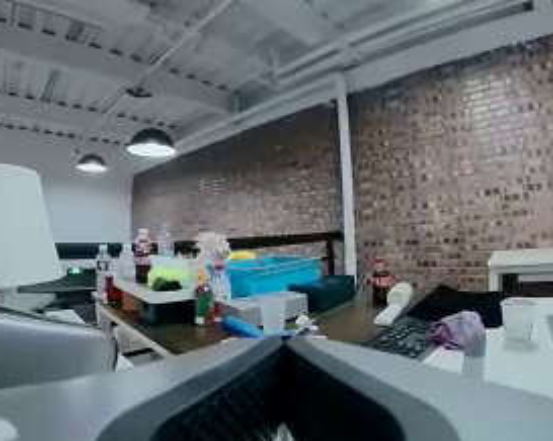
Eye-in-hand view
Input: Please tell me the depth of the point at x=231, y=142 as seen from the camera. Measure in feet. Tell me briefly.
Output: Roughly 13.3 ft from the viewpoint.
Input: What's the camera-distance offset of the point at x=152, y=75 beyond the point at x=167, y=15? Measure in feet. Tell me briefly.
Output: 3.4 ft farther.
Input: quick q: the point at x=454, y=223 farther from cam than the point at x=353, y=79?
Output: no
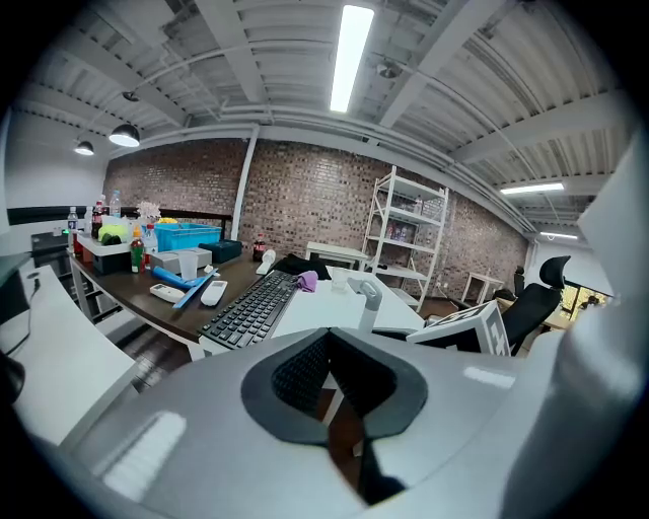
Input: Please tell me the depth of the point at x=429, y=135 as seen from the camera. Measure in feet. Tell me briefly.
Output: Roughly 6.2 ft from the viewpoint.
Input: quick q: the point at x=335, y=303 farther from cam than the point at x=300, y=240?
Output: no
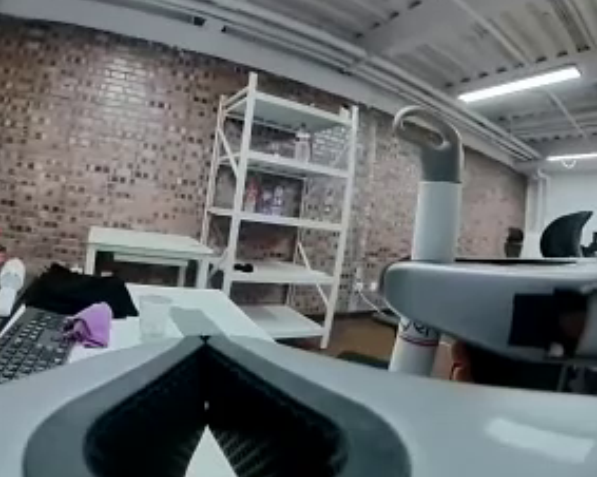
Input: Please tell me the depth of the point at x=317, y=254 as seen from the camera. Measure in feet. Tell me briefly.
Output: Roughly 10.7 ft from the viewpoint.
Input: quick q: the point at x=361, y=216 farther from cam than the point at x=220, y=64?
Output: yes
